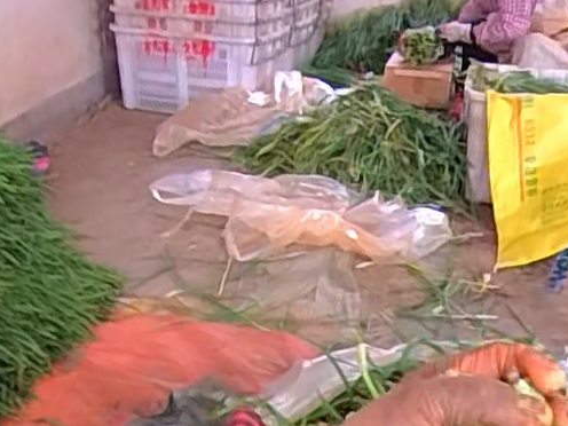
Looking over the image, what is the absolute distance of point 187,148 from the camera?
8.310ft

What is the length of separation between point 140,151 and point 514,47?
1353 mm

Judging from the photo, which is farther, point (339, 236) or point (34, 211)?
point (339, 236)

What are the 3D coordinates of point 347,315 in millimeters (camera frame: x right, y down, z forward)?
(139, 224, 1554)

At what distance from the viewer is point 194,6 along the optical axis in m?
2.634

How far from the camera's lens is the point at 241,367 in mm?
1341

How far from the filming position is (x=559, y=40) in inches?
99.94

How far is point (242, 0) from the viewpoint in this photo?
8.475 ft

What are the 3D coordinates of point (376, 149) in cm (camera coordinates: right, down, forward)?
(28.0, -19.3, 216.3)

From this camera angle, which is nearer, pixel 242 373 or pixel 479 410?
pixel 479 410

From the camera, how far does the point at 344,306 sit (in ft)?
5.222

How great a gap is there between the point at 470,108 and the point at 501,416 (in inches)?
70.68

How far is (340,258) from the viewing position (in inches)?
71.51

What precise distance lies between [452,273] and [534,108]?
1.811 ft

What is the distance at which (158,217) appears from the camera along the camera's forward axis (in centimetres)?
203.1

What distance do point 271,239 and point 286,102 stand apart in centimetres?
122.9

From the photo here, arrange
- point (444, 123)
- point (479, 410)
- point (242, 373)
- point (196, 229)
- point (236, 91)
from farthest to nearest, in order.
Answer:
point (236, 91), point (444, 123), point (196, 229), point (242, 373), point (479, 410)

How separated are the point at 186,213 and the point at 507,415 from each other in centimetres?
173.1

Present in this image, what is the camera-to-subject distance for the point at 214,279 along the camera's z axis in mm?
1724

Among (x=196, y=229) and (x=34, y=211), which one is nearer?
(x=34, y=211)

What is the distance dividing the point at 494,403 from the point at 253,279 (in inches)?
56.09

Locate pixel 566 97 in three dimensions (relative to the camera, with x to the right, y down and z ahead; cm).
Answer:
(76.5, -31.2, 191.5)

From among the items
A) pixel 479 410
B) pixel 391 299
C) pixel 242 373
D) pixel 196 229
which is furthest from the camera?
pixel 196 229
